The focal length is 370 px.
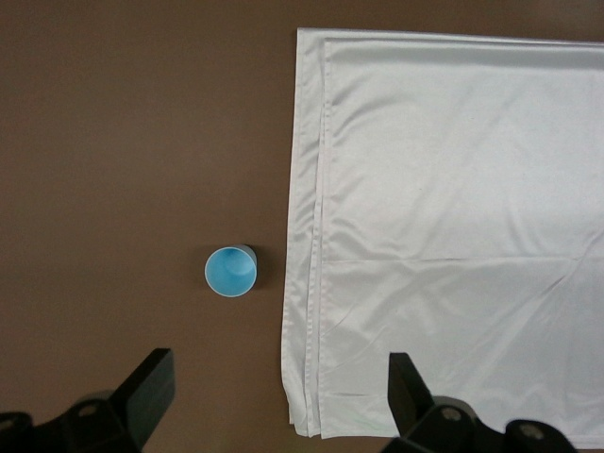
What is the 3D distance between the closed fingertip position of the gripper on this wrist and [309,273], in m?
0.464

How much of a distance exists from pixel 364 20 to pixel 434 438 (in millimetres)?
617

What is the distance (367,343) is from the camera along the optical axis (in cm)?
64.6

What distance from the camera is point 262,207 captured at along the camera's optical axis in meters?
0.615

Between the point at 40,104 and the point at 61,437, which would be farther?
the point at 40,104

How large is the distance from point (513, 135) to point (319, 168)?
0.324 metres

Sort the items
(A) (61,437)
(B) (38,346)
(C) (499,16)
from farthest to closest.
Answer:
(B) (38,346) → (C) (499,16) → (A) (61,437)

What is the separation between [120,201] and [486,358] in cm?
69.4

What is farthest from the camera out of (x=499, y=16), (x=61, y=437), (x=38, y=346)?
(x=38, y=346)

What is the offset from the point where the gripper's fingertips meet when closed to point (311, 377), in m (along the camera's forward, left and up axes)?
(0.488, -0.023, -0.200)

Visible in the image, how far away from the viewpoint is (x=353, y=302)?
0.636 m

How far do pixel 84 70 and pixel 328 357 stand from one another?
0.627 m

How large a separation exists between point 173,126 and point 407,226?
0.421 m

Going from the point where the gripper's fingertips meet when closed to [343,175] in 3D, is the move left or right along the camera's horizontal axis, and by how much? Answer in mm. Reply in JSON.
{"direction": "right", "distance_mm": 75}

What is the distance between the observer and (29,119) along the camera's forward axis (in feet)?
1.934

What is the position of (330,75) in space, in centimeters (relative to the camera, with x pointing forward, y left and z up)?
(58.2, -4.1, 24.8)

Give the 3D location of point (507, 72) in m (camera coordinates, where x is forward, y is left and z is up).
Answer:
(0.583, -0.325, 0.255)

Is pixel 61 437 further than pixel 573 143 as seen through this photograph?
No

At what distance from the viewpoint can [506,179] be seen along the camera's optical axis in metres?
0.607

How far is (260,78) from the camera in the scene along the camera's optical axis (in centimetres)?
58.4

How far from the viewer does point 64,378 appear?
0.651 metres

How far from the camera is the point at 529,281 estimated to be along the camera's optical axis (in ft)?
2.071

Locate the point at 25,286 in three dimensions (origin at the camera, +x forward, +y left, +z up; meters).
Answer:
(0.627, 0.484, -0.097)

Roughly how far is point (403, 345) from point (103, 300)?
532 mm

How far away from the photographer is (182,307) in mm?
637

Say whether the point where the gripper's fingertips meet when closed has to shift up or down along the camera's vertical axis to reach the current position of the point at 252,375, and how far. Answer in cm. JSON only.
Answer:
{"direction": "down", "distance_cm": 19.7}
